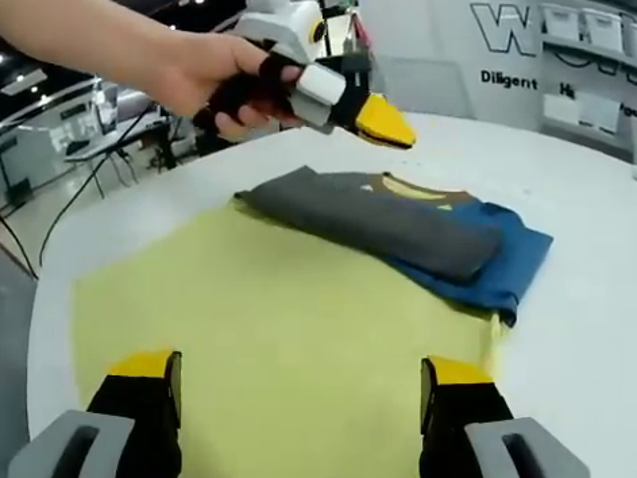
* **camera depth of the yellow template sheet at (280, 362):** 6.7 inches
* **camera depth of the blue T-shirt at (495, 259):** 8.2 inches
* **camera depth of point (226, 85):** 8.2 inches
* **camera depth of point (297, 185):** 15.8 inches
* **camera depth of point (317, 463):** 4.4 inches
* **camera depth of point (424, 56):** 79.0 inches
